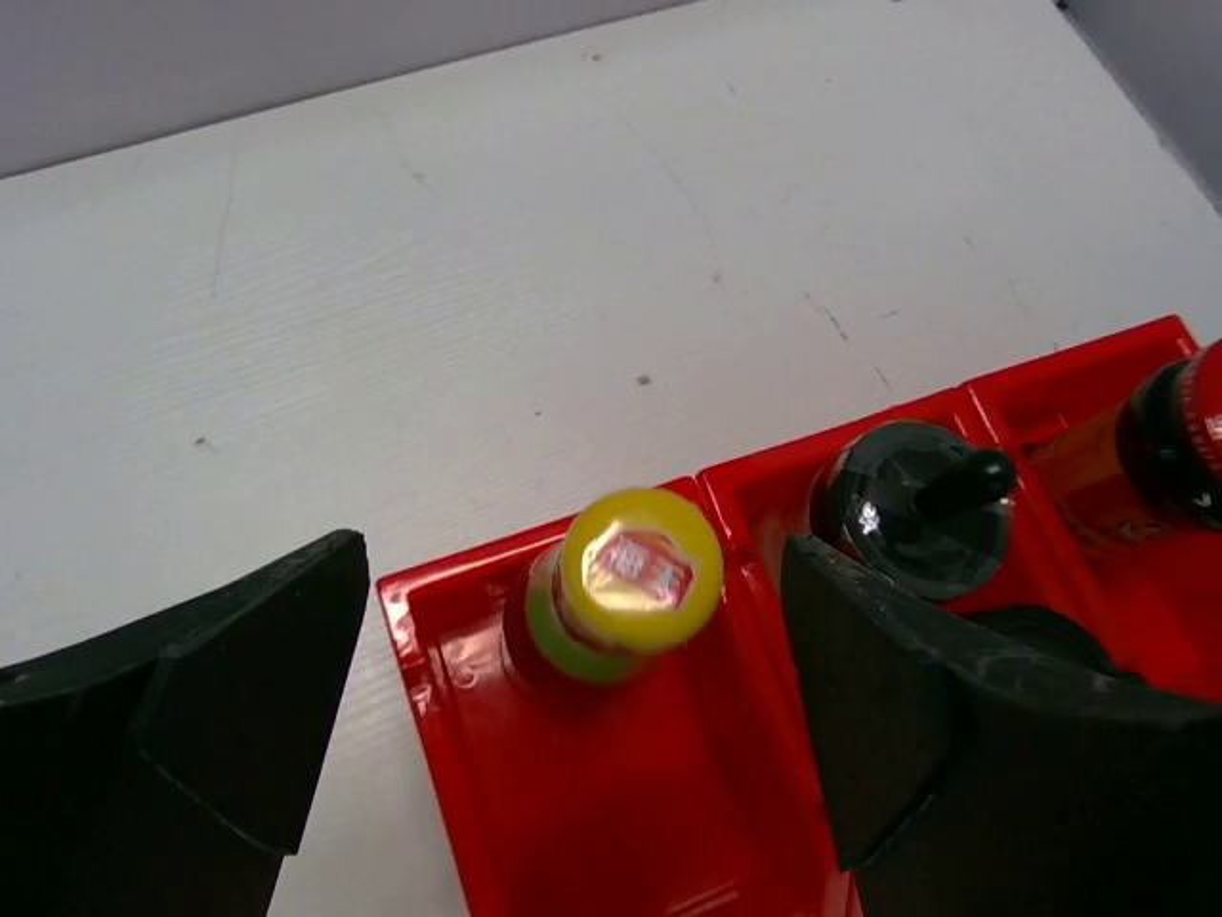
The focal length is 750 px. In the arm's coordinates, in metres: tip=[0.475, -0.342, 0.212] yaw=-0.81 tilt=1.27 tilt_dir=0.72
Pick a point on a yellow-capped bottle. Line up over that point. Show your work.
Yellow-capped bottle: pixel (625, 591)
Spot straight below the gripper: (569, 550)
Error right in the image ≈ 0.010 m
Error up in the image ≈ -0.008 m
Image right, in the arm's axes = (cos(yaw), sin(yaw)) = (cos(-0.81), sin(-0.81)) = (0.689, -0.724)
Image up, in the arm's axes = (-sin(yaw), cos(yaw)) = (0.724, 0.689)
Move = error right × image right + error up × image up = 0.010 × (0.689, -0.724) + (-0.008) × (0.724, 0.689) = (0.001, -0.013) m
Target = tip + move = (0.475, -0.342) + (0.001, -0.013) = (0.476, -0.355) m
Length of the move = √(0.001² + (-0.013)²) = 0.013 m
Lined up before the move (within 0.02 m)? 0.013 < 0.02, so yes
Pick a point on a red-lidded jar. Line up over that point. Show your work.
Red-lidded jar: pixel (1131, 476)
Spot straight below the gripper: (569, 550)
Error right in the image ≈ 0.216 m
Error up in the image ≈ 0.060 m
Image right, in the arm's axes = (cos(yaw), sin(yaw)) = (cos(-0.81), sin(-0.81)) = (0.689, -0.724)
Image up, in the arm's axes = (-sin(yaw), cos(yaw)) = (0.724, 0.689)
Move = error right × image right + error up × image up = 0.216 × (0.689, -0.724) + 0.060 × (0.724, 0.689) = (0.192, -0.115) m
Target = tip + move = (0.475, -0.342) + (0.192, -0.115) = (0.667, -0.457) m
Length of the move = √(0.192² + (-0.115)²) = 0.224 m
Lined up before the move (within 0.02 m)? 0.224 ≥ 0.02, so no
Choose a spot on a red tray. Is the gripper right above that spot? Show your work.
Red tray: pixel (659, 793)
Spot straight below the gripper: (569, 550)
Error right in the image ≈ 0.059 m
Error up in the image ≈ -0.051 m
Image right, in the arm's axes = (cos(yaw), sin(yaw)) = (cos(-0.81), sin(-0.81)) = (0.689, -0.724)
Image up, in the arm's axes = (-sin(yaw), cos(yaw)) = (0.724, 0.689)
Move = error right × image right + error up × image up = 0.059 × (0.689, -0.724) + (-0.051) × (0.724, 0.689) = (0.004, -0.078) m
Target = tip + move = (0.475, -0.342) + (0.004, -0.078) = (0.479, -0.420) m
Length of the move = √(0.004² + (-0.078)²) = 0.078 m
Lined up (within 0.02 m)? 0.078 ≥ 0.02, so no
